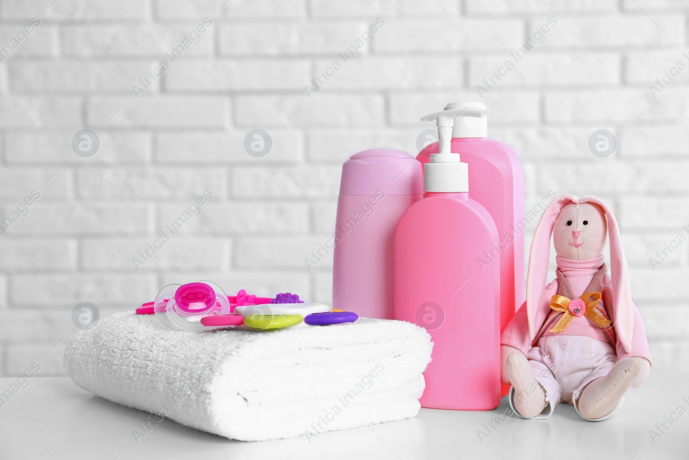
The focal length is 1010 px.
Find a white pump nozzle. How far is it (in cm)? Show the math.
Position in the image: (445, 160)
Opposite edges: (443, 110), (446, 192)
Size in pixels = √((446 − 443)² + (192 − 110)²) = 82 px
Physical size ≈ 5.4 cm
Depth = focal length × physical size / size in pixels = 1010 × 5.4 / 82 = 66.5 cm
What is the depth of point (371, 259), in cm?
70.6
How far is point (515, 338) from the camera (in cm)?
66.8
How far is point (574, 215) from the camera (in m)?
0.67
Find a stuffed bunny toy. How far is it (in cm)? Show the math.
Position in the image: (575, 319)
Opposite edges: (575, 408), (583, 199)
Size in pixels = √((583 − 575)² + (408 − 199)²) = 209 px
Physical size ≈ 13.8 cm
Depth = focal length × physical size / size in pixels = 1010 × 13.8 / 209 = 66.7 cm
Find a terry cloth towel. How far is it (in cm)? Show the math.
Position in the image: (257, 373)
Opposite edges: (67, 367), (422, 379)
Size in pixels = √((422 − 67)² + (379 − 367)²) = 355 px
Physical size ≈ 22.0 cm
Depth = focal length × physical size / size in pixels = 1010 × 22.0 / 355 = 62.6 cm
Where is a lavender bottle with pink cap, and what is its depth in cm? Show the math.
Position in the image: (371, 228)
Opposite edges: (356, 312), (385, 149)
Size in pixels = √((385 − 356)² + (312 − 149)²) = 166 px
Physical size ≈ 11.6 cm
Depth = focal length × physical size / size in pixels = 1010 × 11.6 / 166 = 70.6 cm
